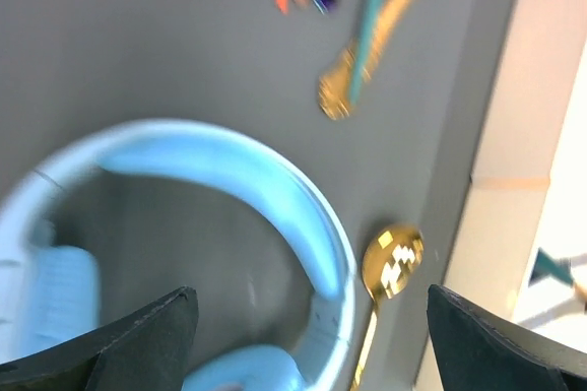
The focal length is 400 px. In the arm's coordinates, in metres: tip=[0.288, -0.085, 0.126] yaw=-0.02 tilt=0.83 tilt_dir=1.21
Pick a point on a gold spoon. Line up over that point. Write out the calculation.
Gold spoon: at (391, 258)
Spot straight below the gripper: (252, 258)
Error right in the picture ≈ 0.086 m
Error up in the picture ≈ -0.001 m
Picture right, in the arm's axes = (cos(yaw), sin(yaw)) = (cos(-0.02), sin(-0.02)) = (1.000, -0.020)
Picture up, in the arm's axes = (-sin(yaw), cos(yaw)) = (0.020, 1.000)
Move = error right × picture right + error up × picture up = 0.086 × (1.000, -0.020) + (-0.001) × (0.020, 1.000) = (0.086, -0.003) m
Target = tip + move = (0.288, -0.085) + (0.086, -0.003) = (0.374, -0.088) m
Length of the move = √(0.086² + (-0.003)²) = 0.086 m
Lined up already (within 0.02 m)? 0.086 ≥ 0.02, so no
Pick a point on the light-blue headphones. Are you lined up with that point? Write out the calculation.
Light-blue headphones: at (37, 286)
Spot straight below the gripper: (252, 258)
Error right in the picture ≈ -0.103 m
Error up in the picture ≈ 0.001 m
Picture right, in the arm's axes = (cos(yaw), sin(yaw)) = (cos(-0.02), sin(-0.02)) = (1.000, -0.020)
Picture up, in the arm's axes = (-sin(yaw), cos(yaw)) = (0.020, 1.000)
Move = error right × picture right + error up × picture up = -0.103 × (1.000, -0.020) + 0.001 × (0.020, 1.000) = (-0.103, 0.003) m
Target = tip + move = (0.288, -0.085) + (-0.103, 0.003) = (0.185, -0.082) m
Length of the move = √((-0.103)² + 0.003²) = 0.103 m
Lined up (within 0.02 m)? 0.103 ≥ 0.02, so no
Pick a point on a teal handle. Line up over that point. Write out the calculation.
Teal handle: at (544, 263)
Spot straight below the gripper: (252, 258)
Error right in the picture ≈ 0.233 m
Error up in the picture ≈ -0.013 m
Picture right, in the arm's axes = (cos(yaw), sin(yaw)) = (cos(-0.02), sin(-0.02)) = (1.000, -0.020)
Picture up, in the arm's axes = (-sin(yaw), cos(yaw)) = (0.020, 1.000)
Move = error right × picture right + error up × picture up = 0.233 × (1.000, -0.020) + (-0.013) × (0.020, 1.000) = (0.233, -0.018) m
Target = tip + move = (0.288, -0.085) + (0.233, -0.018) = (0.521, -0.103) m
Length of the move = √(0.233² + (-0.018)²) = 0.234 m
Lined up already (within 0.02 m)? 0.234 ≥ 0.02, so no
